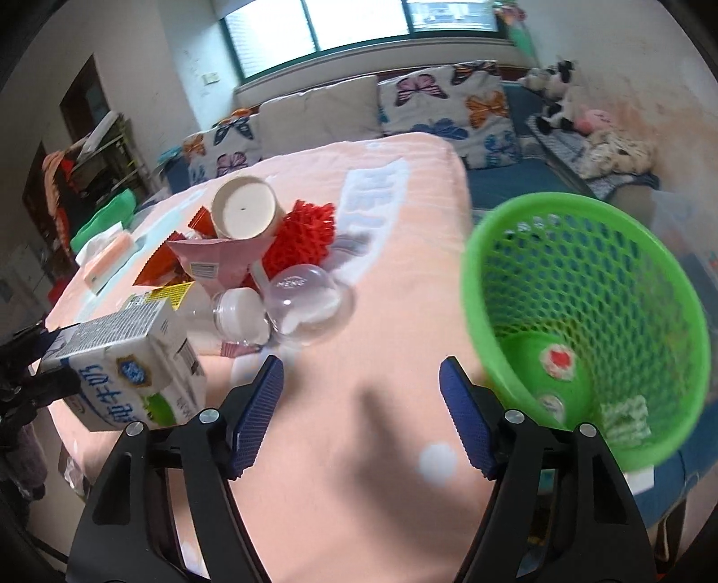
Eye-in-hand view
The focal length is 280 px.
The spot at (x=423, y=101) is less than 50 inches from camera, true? Yes.
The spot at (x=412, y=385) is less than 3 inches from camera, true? No.
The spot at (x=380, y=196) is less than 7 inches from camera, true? No.
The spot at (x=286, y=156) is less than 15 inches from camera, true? No.
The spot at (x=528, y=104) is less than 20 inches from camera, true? No.
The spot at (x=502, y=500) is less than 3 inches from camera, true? Yes.
